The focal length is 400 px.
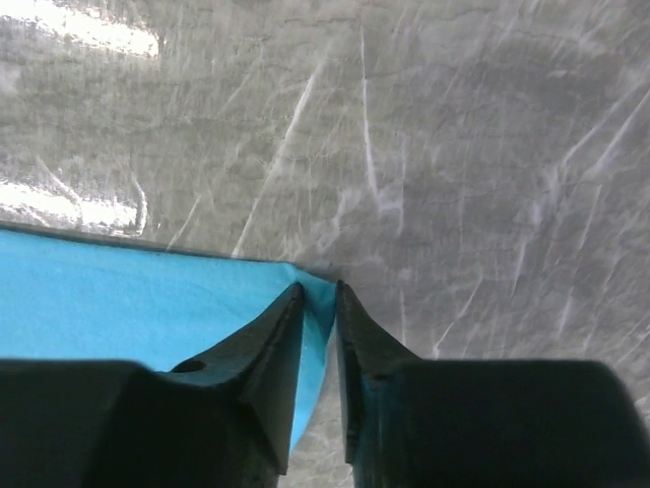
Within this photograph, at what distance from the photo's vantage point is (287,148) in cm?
12.9

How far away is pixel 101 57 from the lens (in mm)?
112

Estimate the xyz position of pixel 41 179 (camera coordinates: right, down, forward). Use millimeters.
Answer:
(-91, -20, 123)

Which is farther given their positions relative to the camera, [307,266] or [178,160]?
[307,266]

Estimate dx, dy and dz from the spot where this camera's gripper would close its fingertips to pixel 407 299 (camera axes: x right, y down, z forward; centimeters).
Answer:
(3.5, 0.4, 1.0)

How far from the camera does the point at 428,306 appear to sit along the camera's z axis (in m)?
0.162

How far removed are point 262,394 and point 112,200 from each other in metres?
0.094

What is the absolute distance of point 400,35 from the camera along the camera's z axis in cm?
11.9

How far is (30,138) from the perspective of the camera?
0.388 feet

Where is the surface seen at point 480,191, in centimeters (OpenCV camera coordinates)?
(5.3, -1.8, 14.4)

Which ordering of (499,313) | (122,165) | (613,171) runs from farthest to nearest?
1. (499,313)
2. (613,171)
3. (122,165)

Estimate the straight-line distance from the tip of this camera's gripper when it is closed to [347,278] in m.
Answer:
0.012

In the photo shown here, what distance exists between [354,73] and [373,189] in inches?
1.49

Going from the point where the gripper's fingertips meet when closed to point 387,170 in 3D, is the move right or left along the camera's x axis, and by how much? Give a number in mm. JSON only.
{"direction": "right", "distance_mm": 24}

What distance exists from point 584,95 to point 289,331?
12.4 centimetres

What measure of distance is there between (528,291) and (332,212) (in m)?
0.091

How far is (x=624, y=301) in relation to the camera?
0.570ft

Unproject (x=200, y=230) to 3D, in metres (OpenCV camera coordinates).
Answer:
(-0.045, -0.004, 0.137)

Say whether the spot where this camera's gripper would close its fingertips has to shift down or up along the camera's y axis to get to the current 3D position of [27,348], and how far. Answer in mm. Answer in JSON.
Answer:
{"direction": "down", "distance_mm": 21}

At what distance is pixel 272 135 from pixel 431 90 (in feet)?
0.172

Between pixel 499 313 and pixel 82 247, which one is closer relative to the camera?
pixel 82 247

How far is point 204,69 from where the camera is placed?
4.58 inches

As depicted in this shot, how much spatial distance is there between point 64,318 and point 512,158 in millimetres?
169

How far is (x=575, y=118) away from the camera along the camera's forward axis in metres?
0.137

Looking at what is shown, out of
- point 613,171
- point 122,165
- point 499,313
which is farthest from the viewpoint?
point 499,313

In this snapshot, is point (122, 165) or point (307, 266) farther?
point (307, 266)

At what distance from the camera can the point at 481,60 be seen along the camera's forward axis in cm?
12.5
